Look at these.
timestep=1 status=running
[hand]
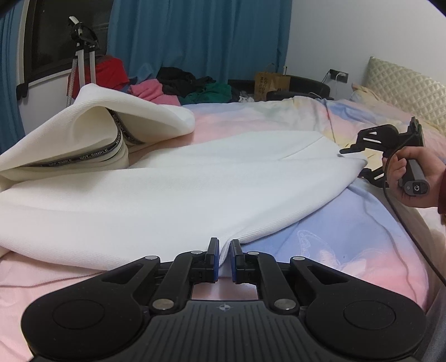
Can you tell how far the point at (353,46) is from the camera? 3.6 feet
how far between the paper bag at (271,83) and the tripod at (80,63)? 4.7 feet
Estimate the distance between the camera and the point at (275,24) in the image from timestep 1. 4.8 feet
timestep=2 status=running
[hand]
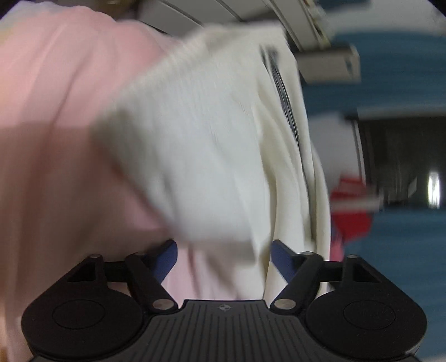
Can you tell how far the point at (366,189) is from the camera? 3.5 feet
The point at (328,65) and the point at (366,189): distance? 2.5 feet
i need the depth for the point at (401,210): 3.8 feet
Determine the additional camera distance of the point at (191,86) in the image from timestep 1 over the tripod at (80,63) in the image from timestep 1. 1.8 feet
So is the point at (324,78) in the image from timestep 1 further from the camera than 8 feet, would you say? no
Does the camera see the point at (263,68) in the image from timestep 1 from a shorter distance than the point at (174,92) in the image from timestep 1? no
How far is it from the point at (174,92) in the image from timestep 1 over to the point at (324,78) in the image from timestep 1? 4.2 feet
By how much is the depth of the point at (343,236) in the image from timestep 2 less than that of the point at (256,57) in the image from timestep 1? 1.5 feet
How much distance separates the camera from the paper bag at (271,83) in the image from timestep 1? 5.0 feet
